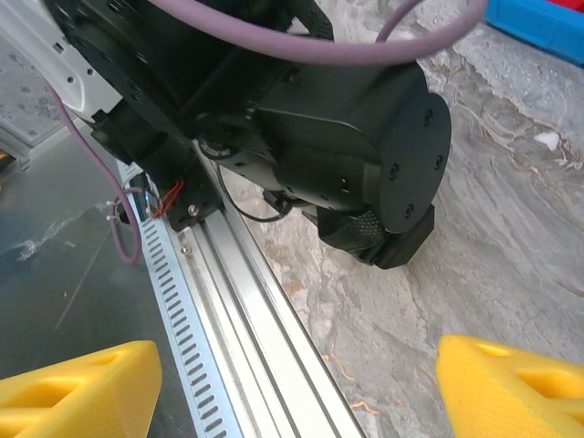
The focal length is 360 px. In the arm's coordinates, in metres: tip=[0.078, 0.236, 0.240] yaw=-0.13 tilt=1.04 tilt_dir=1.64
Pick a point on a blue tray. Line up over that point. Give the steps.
Blue tray: at (538, 18)
Going straight down, the gripper lands at: (393, 412)
Offset right in the picture ≈ 0.198 m
Offset up in the picture ≈ 0.327 m
Picture right, in the arm's axes = (cos(yaw), sin(yaw)) = (cos(-0.13), sin(-0.13)) = (0.992, -0.130)
Picture up, in the arm's axes = (-sin(yaw), cos(yaw)) = (0.130, 0.992)
Move = offset right × picture right + offset up × picture up = 0.198 × (0.992, -0.130) + 0.327 × (0.130, 0.992) = (0.239, 0.299) m
Goal = tip + move = (0.078, 0.236) + (0.239, 0.299) = (0.317, 0.535) m
Length of the move = √(0.239² + 0.299²) = 0.383 m
Lined up to begin with (within 0.02 m)? 0.383 ≥ 0.02, so no
